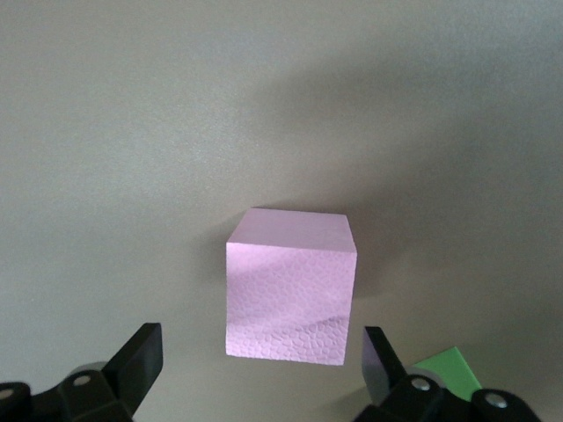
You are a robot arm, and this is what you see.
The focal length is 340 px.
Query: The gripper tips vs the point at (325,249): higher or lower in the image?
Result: lower
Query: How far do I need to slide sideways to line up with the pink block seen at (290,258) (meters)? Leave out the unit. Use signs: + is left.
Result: -0.013
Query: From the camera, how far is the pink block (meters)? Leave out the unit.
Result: 0.151
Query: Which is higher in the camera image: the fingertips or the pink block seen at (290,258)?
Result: the pink block seen at (290,258)
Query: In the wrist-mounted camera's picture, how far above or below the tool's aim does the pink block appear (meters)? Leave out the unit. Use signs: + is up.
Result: +0.044
